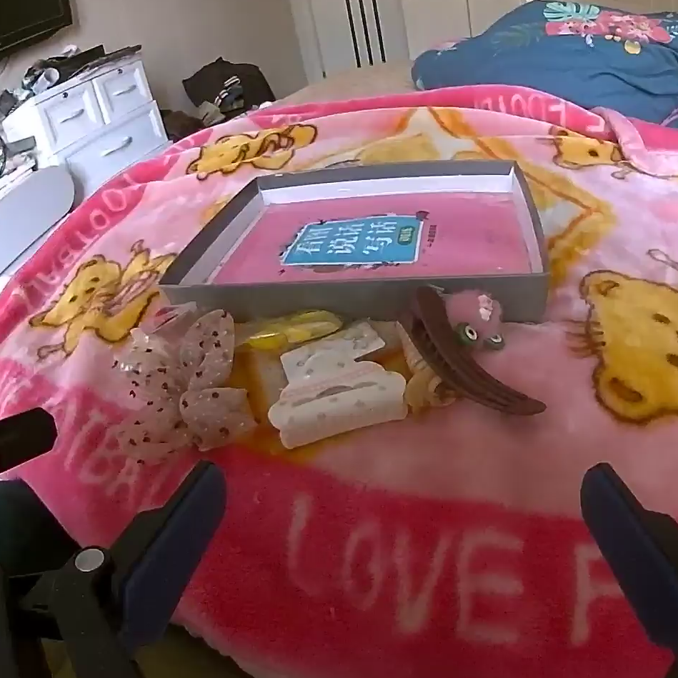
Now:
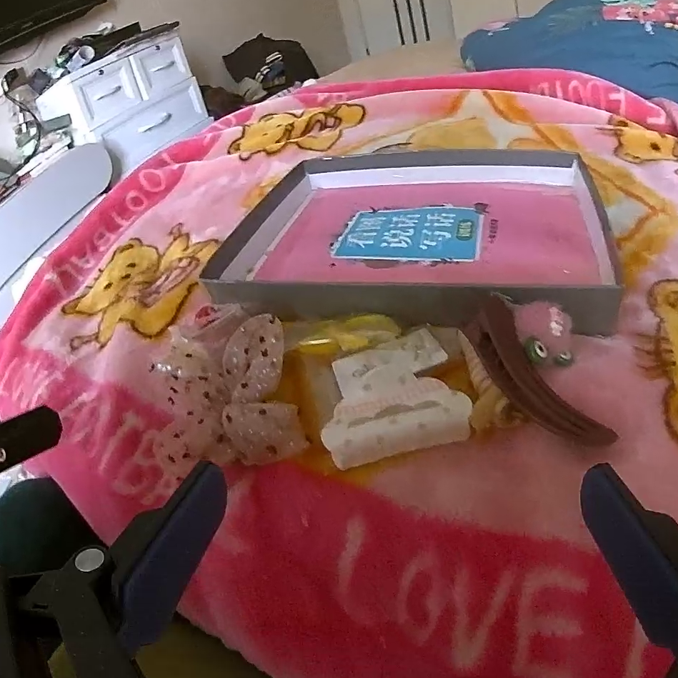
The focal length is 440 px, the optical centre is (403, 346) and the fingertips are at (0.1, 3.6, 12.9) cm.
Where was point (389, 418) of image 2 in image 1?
[329, 397]
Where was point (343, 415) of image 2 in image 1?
[288, 397]
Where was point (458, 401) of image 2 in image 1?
[393, 380]
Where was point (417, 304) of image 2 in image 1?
[357, 298]
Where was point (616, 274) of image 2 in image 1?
[544, 265]
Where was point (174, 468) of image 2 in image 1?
[136, 452]
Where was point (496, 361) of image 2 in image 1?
[429, 344]
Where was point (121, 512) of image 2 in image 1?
[88, 503]
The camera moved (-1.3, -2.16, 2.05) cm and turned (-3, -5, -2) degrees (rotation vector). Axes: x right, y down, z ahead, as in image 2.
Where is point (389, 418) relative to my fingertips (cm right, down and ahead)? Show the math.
Match in image 1: (329, 397)
Lens distortion: small
Without the rotation = (329, 397) rotated by (3, 5, 2) degrees = (367, 371)
Shift in y = 371 - 418 = -47 px
Pixels from centre = 371 - 346 = 25 px
Depth = (focal length × move down - pixels from centre × move ahead) / shift = (440 × (-2.16) - 25 × 2.05) / (-47) = (-950.4 - 51.25) / (-47) = -1001.65 / (-47) = 21.3 cm
Right of the camera = (x - centre x) × depth / focal length = (389 - 403) × 21.3 / 440 = -0.7 cm
Down from the camera = (y - centre y) × depth / focal length = (418 - 346) × 21.3 / 440 = 3.5 cm
Offset = (right, down, depth) - fingertips = (-0.7, 3.5, 21.3) - (0.1, 3.6, 12.9) = (-0.8, -0.1, 8.4) cm
Between the fingers? no
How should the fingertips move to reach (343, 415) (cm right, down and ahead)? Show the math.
Match in image 1: (288, 397)
Lens distortion: small
Without the rotation = (288, 397) rotated by (3, 5, 2) degrees = (327, 370)
Shift in y = 370 - 415 = -45 px
Pixels from centre = 370 - 346 = 24 px
Depth = (focal length × move down - pixels from centre × move ahead) / shift = (440 × (-2.16) - 24 × 2.05) / (-45) = (-950.4 - 49.2) / (-45) = -999.6 / (-45) = 22.2 cm
Right of the camera = (x - centre x) × depth / focal length = (343 - 403) × 22.2 / 440 = -3.0 cm
Down from the camera = (y - centre y) × depth / focal length = (415 - 346) × 22.2 / 440 = 3.5 cm
Offset = (right, down, depth) - fingertips = (-3.0, 3.5, 22.2) - (0.1, 3.6, 12.9) = (-3.1, -0.1, 9.3) cm
Between the fingers? no
